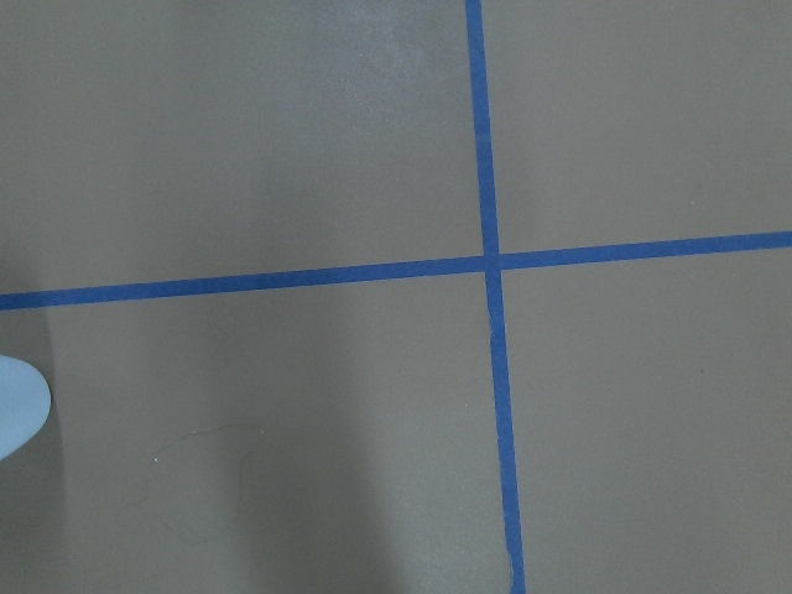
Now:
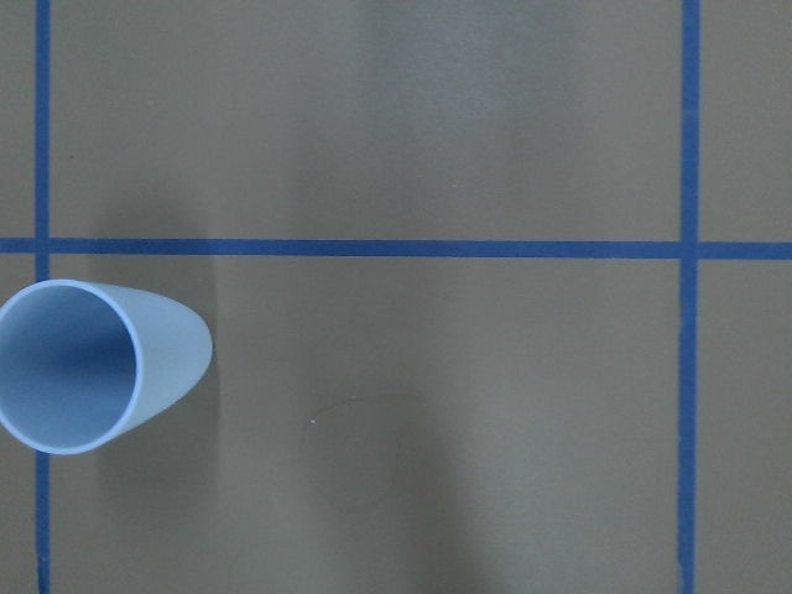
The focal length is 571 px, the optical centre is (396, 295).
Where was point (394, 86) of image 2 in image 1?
[207, 131]
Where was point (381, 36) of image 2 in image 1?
[191, 85]
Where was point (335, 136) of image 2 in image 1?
[155, 182]
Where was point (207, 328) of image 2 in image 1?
[44, 379]
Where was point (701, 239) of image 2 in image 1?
[500, 252]
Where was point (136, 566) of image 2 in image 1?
out of view
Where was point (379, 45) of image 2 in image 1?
[189, 93]
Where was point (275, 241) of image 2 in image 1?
[105, 287]
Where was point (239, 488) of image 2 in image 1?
[90, 532]
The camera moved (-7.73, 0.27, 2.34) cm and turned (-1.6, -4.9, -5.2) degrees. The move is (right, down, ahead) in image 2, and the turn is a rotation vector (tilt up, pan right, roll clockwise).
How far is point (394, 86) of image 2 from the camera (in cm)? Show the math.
In image 1: (207, 131)
Lens distortion: small
With the camera's turn undone = (207, 131) rotated by (1.6, 4.9, 5.2) degrees = (274, 104)
Shift in x = 274 − 394 = -120 px
Pixels from centre = 274 − 396 = -122 px
Depth = (focal length × move right − pixels from centre × move ahead) / shift = (571 × (-7.73) − (-122) × 2.34) / (-120) = (-4413.83 − (-285.48)) / (-120) = -4128.35 / (-120) = 34.4 cm
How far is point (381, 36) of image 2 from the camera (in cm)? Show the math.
In image 1: (191, 85)
Lens distortion: small
With the camera's turn undone = (191, 85) rotated by (1.6, 4.9, 5.2) degrees = (263, 57)
Shift in x = 263 − 381 = -118 px
Pixels from centre = 263 − 396 = -133 px
Depth = (focal length × move right − pixels from centre × move ahead) / shift = (571 × (-7.73) − (-133) × 2.34) / (-118) = (-4413.83 − (-311.22)) / (-118) = -4102.61 / (-118) = 34.8 cm
